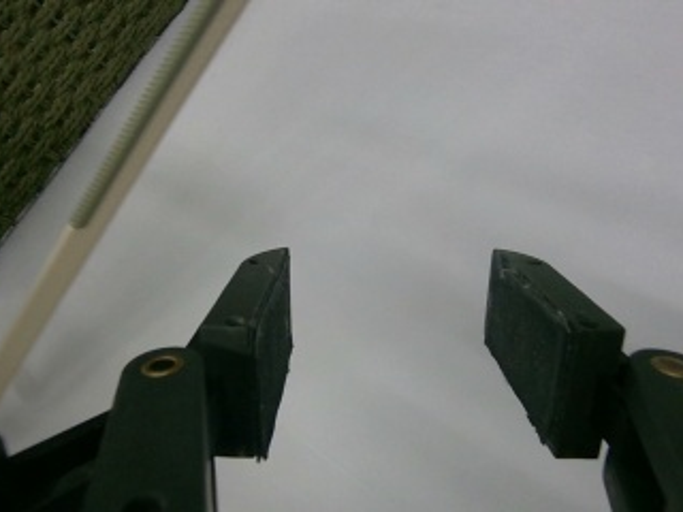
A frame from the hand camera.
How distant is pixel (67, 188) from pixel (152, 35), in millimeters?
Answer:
128 mm
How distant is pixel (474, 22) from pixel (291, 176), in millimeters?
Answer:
130 mm
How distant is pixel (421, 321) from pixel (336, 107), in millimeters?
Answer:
134 mm
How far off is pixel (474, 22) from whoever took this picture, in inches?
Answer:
9.8 in
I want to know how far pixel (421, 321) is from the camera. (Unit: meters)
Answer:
0.197 m
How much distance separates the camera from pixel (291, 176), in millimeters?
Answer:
254 mm
